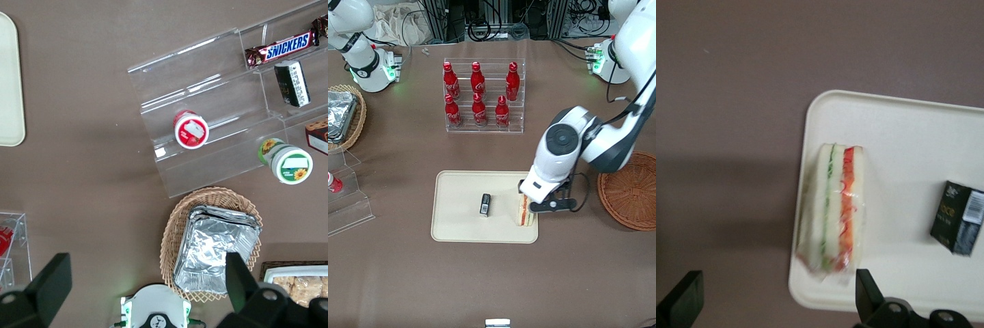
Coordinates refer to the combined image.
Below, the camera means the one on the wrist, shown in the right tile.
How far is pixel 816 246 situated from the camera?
23.6 cm

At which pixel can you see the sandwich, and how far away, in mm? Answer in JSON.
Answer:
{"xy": [831, 208], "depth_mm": 254}

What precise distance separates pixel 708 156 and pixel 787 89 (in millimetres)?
124

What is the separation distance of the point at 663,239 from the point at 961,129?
1.286 feet

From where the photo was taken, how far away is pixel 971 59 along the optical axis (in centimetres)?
32.1

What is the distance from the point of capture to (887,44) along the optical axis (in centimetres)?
31.5

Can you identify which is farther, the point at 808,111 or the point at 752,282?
the point at 752,282

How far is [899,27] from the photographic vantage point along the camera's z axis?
1.030 feet

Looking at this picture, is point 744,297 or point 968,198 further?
point 744,297

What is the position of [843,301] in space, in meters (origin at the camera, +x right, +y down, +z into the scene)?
(0.030, 0.177, 0.339)

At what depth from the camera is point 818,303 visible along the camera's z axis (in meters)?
0.336

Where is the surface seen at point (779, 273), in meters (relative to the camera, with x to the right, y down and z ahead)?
(-0.051, 0.140, 0.334)

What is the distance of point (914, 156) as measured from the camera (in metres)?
0.326

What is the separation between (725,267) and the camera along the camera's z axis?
0.330 meters

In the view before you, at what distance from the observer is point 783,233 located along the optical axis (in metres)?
0.330

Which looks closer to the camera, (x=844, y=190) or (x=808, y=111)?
(x=844, y=190)

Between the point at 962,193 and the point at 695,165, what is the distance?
30.7cm

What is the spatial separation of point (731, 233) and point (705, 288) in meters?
0.081
